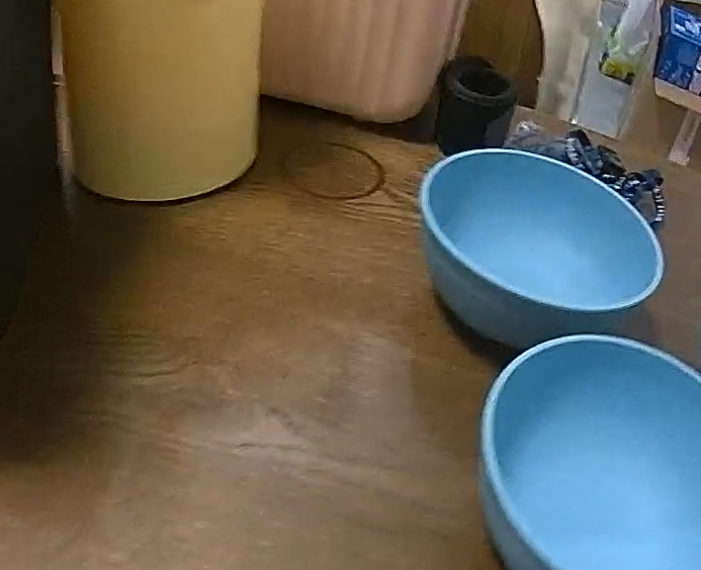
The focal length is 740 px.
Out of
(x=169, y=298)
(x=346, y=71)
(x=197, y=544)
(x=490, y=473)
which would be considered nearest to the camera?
(x=490, y=473)

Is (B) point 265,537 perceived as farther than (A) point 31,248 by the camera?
No

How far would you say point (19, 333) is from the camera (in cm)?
39.7

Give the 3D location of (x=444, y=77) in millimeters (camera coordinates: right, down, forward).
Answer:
(73, -165, 562)

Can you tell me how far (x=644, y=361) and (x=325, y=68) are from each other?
1.131ft

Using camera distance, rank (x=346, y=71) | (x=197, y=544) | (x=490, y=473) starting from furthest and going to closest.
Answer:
(x=346, y=71), (x=197, y=544), (x=490, y=473)

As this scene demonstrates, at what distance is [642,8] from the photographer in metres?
2.003

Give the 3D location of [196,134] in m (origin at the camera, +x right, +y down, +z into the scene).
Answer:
(-0.101, -0.103, 0.479)

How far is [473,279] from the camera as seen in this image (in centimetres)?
37.4

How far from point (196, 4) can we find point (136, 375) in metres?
0.223

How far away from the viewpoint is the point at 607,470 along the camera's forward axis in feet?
1.157

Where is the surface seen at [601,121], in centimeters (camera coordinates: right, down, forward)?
(84.7, -58.9, 238.7)

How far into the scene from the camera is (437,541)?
33.0 cm

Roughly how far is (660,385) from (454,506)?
4.81 inches

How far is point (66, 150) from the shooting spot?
52.4cm

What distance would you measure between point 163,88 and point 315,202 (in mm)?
133

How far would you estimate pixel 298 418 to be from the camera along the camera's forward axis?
14.74 inches

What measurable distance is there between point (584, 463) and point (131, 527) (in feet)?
0.744

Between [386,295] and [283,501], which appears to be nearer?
[283,501]

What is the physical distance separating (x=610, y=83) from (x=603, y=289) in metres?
2.460

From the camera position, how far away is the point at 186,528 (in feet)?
1.046

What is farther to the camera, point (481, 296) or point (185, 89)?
point (185, 89)

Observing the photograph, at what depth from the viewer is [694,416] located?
0.336 metres
